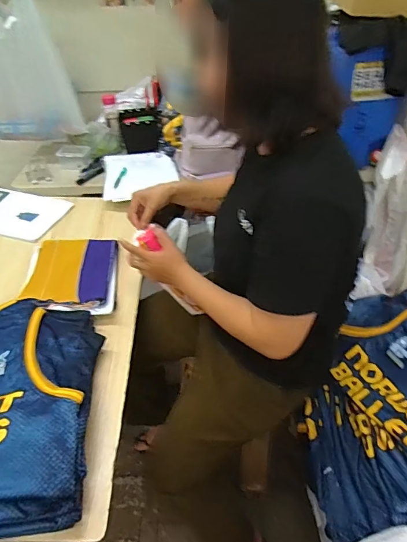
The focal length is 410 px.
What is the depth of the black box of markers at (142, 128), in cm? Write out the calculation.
Edge pixels: (139, 108), (139, 153)
Physical size ~ 16.9 cm
Size in pixels = 153 - 108 = 45 px
Distance from the camera = focal length * physical size / size in pixels = 410 * 16.9 / 45 = 154.0 cm
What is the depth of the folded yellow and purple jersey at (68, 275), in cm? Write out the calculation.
Edge pixels: (19, 298), (116, 242)
Physical size ~ 28.1 cm
Size in pixels = sqrt((116 - 19)**2 + (298 - 242)**2) = 112 px
Distance from the camera = focal length * physical size / size in pixels = 410 * 28.1 / 112 = 102.9 cm
